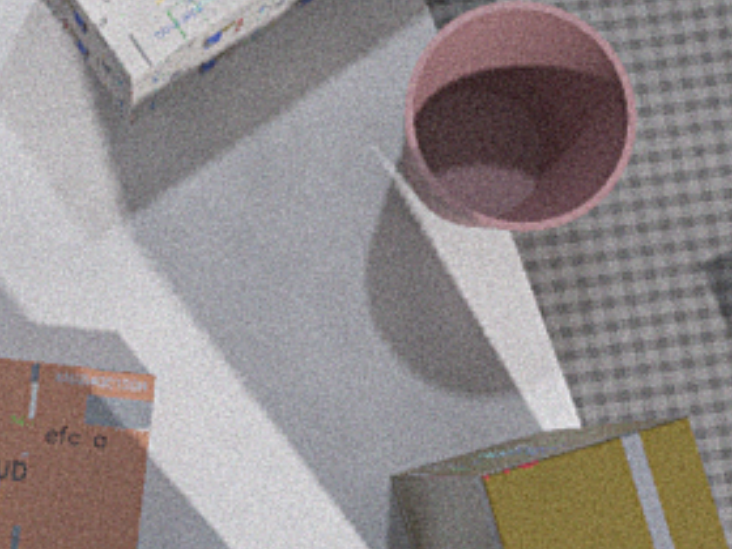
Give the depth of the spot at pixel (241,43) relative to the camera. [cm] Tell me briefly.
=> Measured from the camera, the spot at pixel (241,43) is 81.3 cm away.
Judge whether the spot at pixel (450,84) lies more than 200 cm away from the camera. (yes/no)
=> no
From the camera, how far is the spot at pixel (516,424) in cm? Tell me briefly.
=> From the viewpoint of this photo, the spot at pixel (516,424) is 82.5 cm away.
